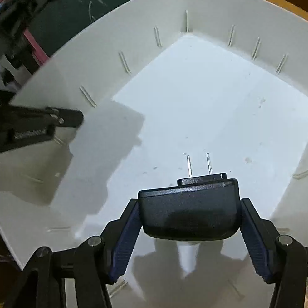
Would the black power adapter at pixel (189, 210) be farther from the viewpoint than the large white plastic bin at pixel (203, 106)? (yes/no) no
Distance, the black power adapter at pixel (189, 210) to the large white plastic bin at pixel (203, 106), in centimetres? 12.7 cm
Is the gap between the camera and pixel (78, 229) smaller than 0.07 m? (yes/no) no
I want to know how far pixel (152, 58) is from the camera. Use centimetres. 22.9 cm
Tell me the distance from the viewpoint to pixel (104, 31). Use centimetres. 15.9 cm
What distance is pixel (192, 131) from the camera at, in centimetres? 18.5 cm
